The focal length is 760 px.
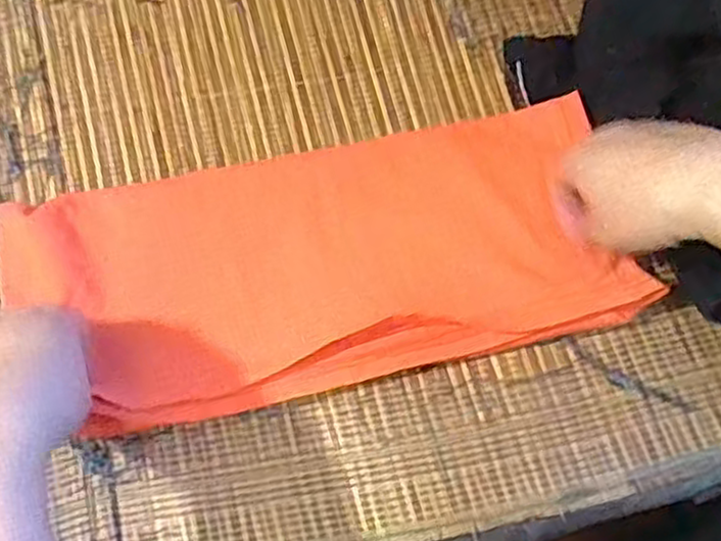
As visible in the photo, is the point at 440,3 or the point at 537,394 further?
the point at 440,3

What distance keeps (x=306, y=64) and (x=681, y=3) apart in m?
0.23

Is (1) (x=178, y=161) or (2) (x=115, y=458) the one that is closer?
(2) (x=115, y=458)

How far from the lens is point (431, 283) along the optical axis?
44.6 cm

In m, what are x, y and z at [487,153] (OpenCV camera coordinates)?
(0.078, -0.072, 0.467)

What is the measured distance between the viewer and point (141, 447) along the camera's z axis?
421mm

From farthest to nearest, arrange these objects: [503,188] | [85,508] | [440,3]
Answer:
[440,3], [503,188], [85,508]

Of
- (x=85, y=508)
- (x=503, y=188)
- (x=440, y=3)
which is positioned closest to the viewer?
(x=85, y=508)

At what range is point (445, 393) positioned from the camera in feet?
1.44

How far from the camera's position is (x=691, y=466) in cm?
42.6

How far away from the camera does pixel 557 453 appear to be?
16.77 inches

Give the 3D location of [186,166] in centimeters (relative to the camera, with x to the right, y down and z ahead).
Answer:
(-11.1, -6.6, 47.7)

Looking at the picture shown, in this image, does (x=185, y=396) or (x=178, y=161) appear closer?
(x=185, y=396)

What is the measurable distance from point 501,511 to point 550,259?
14.8 cm

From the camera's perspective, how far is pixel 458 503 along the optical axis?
1.359 feet

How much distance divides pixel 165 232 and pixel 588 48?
0.956 feet

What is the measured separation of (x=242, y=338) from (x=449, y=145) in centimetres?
17.4

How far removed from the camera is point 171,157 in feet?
1.57

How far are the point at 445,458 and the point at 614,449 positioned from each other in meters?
0.09

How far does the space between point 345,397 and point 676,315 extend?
20.3 centimetres

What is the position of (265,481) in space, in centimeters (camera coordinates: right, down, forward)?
(-5.3, 11.6, 41.8)

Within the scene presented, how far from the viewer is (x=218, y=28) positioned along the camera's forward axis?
1.643ft

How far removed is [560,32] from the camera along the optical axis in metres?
0.51
